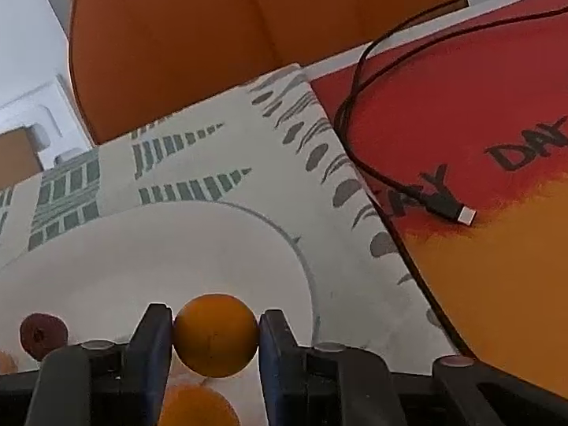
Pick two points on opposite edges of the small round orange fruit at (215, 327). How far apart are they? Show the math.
True size: about 1.8 cm
Edge pixels: (215, 294), (215, 377)
Apparent size = 377 - 294 = 83 px
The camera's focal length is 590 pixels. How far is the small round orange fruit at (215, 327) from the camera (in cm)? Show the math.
Depth = focal length * true size / apparent size = 590 * 1.8 / 83 = 12.8 cm
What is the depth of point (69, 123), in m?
1.675
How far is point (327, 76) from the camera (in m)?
0.445
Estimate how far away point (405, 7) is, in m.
0.638
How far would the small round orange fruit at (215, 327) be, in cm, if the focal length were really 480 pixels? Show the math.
Depth = focal length * true size / apparent size = 480 * 1.8 / 83 = 10.4 cm
